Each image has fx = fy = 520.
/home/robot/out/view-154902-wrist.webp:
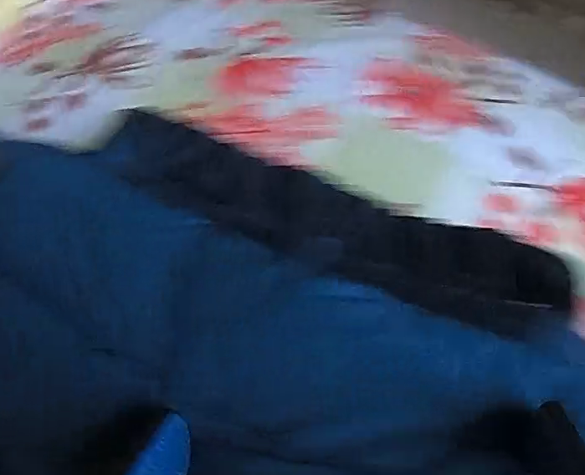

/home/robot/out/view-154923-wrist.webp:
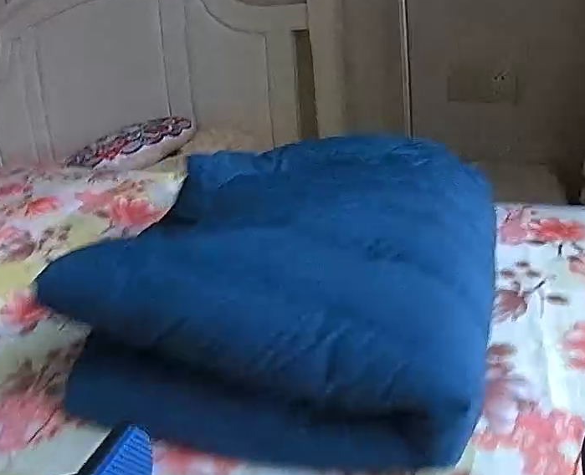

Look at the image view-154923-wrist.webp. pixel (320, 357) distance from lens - 0.254 metres
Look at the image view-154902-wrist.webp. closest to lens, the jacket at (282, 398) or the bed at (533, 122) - the jacket
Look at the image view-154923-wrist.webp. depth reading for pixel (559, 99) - 1.150 metres
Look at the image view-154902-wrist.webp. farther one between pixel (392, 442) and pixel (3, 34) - pixel (3, 34)
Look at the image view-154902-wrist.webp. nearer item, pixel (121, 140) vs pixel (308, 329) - pixel (308, 329)
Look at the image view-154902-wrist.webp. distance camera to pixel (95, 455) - 0.107 metres
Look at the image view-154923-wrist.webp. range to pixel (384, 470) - 0.265 metres
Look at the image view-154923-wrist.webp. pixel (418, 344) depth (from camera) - 0.242 metres
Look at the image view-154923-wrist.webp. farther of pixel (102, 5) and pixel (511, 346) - pixel (102, 5)
